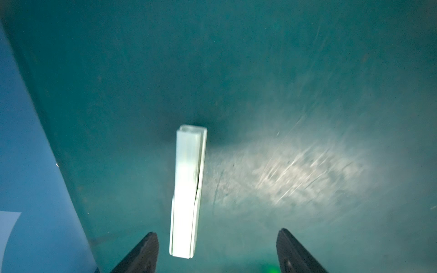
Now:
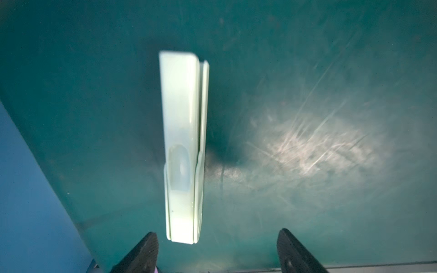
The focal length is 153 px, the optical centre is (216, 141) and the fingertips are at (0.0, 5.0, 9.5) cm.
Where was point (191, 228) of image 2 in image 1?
[189, 245]
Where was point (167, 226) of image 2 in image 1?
[170, 243]
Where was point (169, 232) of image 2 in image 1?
[171, 248]
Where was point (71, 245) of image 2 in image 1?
[82, 258]
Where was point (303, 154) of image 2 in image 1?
[273, 190]
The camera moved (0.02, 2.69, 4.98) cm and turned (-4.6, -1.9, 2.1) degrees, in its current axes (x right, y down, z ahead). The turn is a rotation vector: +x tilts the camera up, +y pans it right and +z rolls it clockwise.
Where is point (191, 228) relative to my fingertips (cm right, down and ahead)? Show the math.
In image 1: (189, 245)
Lens distortion: small
With the camera's turn undone = (189, 245) rotated by (4.6, 1.9, -2.1) degrees = (199, 228)
Shift in x = 199 - 191 = 8 px, too small to triangulate
Estimated depth ≈ 12.4 cm
Right of the camera ≈ -2.0 cm
Down from the camera ≈ 6.6 cm
Offset = (right, down, depth) - fingertips = (-2.0, 6.6, 12.4) - (0.0, 5.0, 9.5) = (-2.0, 1.6, 2.9) cm
Would closing now pinch that exact spot? no
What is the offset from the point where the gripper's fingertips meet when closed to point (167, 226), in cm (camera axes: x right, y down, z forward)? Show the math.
In image 1: (170, 243)
Lens distortion: small, but non-square pixels can throw off triangulation
Estimated depth ≈ 12.7 cm
Right of the camera ≈ -4.0 cm
Down from the camera ≈ 6.6 cm
Offset = (right, down, depth) - fingertips = (-4.0, 6.6, 12.7) - (0.0, 5.0, 9.5) = (-4.0, 1.6, 3.2) cm
Would closing now pinch that exact spot? no
